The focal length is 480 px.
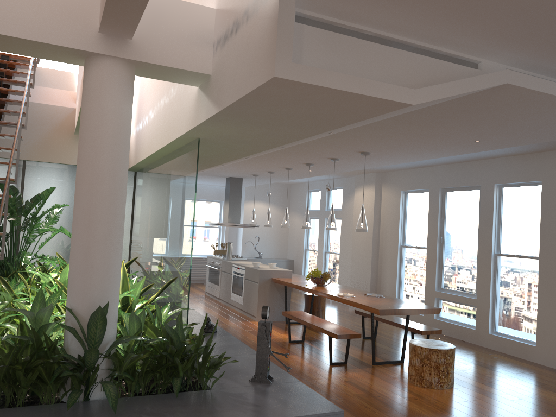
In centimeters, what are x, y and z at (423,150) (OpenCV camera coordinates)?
(169, -68, 559)

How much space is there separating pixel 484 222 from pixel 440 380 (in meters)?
3.00

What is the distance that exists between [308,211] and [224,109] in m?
4.28

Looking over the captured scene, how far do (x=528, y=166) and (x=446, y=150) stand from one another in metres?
1.70

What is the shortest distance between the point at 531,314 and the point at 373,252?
3333mm

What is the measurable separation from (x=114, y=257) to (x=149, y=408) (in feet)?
3.20

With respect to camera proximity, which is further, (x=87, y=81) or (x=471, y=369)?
(x=471, y=369)

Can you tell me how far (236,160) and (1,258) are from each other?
3.08 meters

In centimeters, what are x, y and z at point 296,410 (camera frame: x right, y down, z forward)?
(12, 129, 307)

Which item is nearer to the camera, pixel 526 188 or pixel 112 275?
pixel 112 275

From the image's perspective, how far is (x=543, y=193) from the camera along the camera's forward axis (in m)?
6.20

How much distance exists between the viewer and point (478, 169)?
23.6 feet

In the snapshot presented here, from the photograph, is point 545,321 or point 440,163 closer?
point 545,321

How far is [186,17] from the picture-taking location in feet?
10.9

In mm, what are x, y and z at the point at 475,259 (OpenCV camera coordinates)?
(2961, 770, 7223)

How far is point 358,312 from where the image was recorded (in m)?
7.04

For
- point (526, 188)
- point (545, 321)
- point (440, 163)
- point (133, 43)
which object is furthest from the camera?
point (440, 163)

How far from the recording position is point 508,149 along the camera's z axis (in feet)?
20.3

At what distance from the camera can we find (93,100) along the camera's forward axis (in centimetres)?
312

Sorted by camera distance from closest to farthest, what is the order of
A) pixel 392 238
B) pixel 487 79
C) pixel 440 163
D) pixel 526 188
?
pixel 487 79, pixel 526 188, pixel 440 163, pixel 392 238

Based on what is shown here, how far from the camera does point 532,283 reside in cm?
633

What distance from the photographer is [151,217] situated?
233 inches

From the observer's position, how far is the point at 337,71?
2.69 meters
